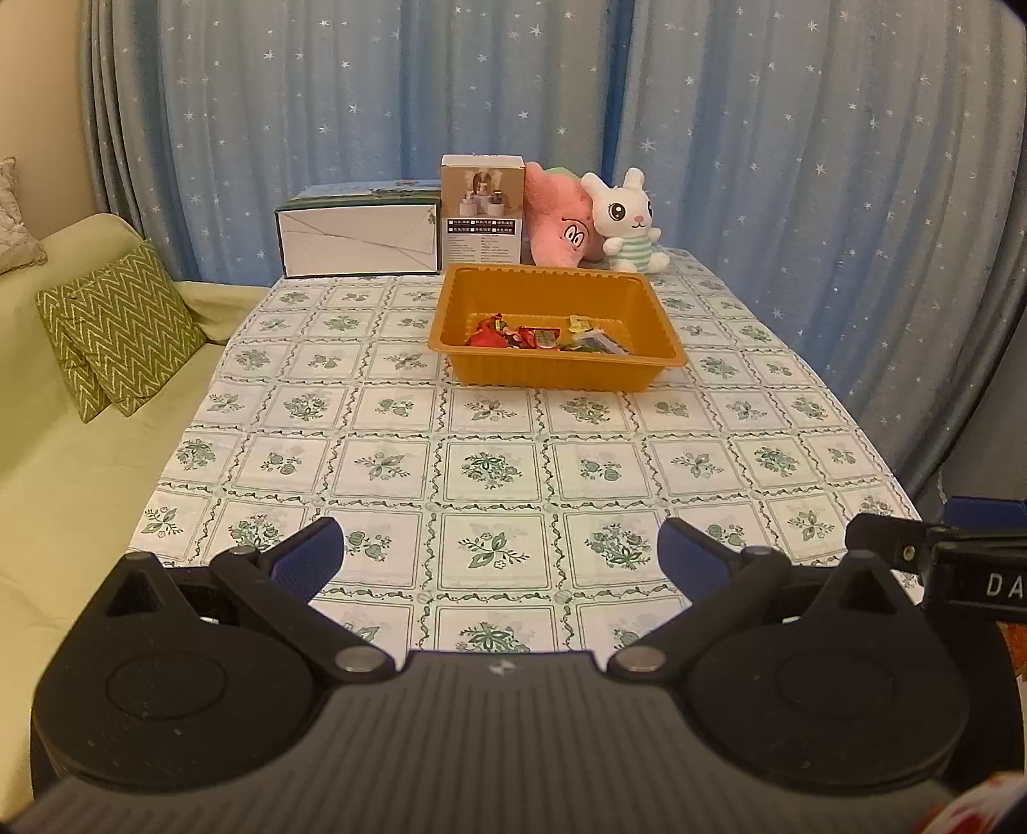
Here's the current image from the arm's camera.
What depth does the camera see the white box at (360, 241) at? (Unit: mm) ~730 millimeters
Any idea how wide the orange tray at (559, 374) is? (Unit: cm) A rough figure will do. ~28 centimeters
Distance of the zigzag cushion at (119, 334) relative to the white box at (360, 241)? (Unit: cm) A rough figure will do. ~78 centimeters
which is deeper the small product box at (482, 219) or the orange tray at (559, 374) the small product box
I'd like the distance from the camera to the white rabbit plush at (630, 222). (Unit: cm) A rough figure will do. ~73 centimeters
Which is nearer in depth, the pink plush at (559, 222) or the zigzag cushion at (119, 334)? the pink plush
